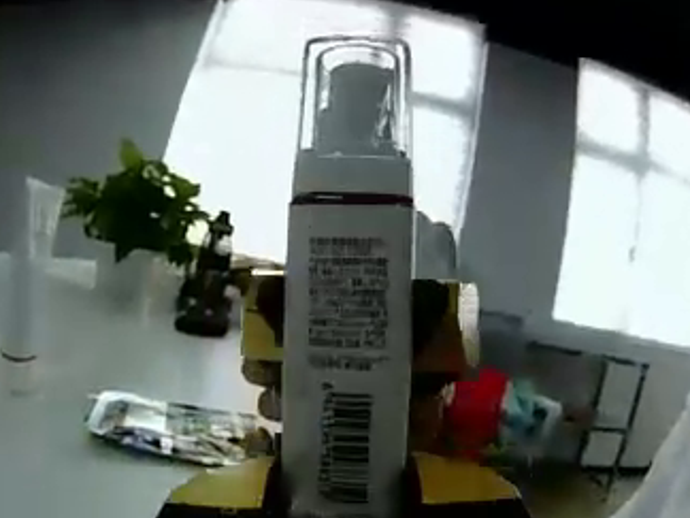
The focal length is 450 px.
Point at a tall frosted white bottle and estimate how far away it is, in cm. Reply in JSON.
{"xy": [348, 254], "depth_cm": 10.3}
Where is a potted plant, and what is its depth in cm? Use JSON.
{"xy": [141, 207], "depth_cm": 95.9}
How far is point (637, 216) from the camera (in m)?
2.400
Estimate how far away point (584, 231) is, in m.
2.401
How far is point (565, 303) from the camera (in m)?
2.374
